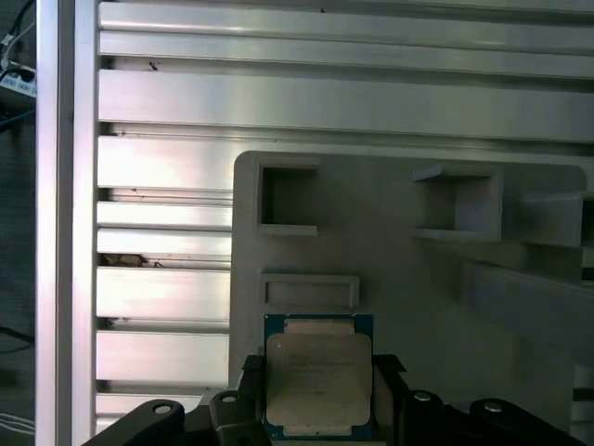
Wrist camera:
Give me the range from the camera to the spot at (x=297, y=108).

~223 millimeters

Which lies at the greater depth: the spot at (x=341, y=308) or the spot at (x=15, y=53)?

the spot at (x=15, y=53)

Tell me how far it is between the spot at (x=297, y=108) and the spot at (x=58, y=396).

~230 millimeters

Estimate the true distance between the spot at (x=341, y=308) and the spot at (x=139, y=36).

~201 millimeters

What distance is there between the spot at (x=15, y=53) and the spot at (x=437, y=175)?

~1222 millimeters

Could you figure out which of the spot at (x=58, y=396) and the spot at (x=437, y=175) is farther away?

the spot at (x=58, y=396)

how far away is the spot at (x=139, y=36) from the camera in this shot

~219 millimeters

